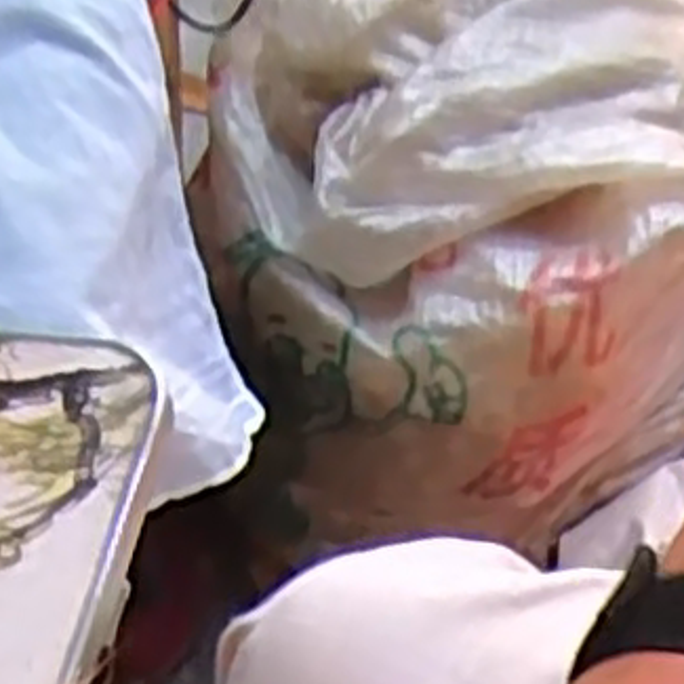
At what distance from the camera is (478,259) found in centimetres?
74.7

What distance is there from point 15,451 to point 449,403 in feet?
1.15

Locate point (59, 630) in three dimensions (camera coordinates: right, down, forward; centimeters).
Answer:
(-7.9, 8.2, 40.0)

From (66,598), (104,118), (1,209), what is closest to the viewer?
(66,598)

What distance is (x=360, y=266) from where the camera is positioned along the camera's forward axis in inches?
30.12

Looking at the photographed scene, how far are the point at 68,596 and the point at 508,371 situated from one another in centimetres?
37.4

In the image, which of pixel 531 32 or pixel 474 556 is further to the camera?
pixel 531 32

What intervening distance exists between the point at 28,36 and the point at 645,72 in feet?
1.22

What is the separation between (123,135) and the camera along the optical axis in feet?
2.04

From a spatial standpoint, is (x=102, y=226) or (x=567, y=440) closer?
(x=102, y=226)

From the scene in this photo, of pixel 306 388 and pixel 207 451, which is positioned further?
pixel 306 388

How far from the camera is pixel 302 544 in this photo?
87.4 cm

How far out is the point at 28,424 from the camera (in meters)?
0.45

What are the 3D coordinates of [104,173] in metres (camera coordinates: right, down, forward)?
(-0.100, -0.071, 0.602)

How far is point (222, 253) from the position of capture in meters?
0.80

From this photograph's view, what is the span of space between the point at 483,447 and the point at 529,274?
0.11 meters

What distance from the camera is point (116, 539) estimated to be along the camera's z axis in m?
0.42

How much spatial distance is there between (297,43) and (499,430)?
25.2 cm

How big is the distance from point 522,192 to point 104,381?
0.35 meters

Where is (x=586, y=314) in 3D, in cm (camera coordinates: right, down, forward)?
(13.1, -1.5, 73.2)

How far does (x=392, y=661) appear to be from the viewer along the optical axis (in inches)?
15.14

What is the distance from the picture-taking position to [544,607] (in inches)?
15.75

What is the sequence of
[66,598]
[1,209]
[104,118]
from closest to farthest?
1. [66,598]
2. [1,209]
3. [104,118]
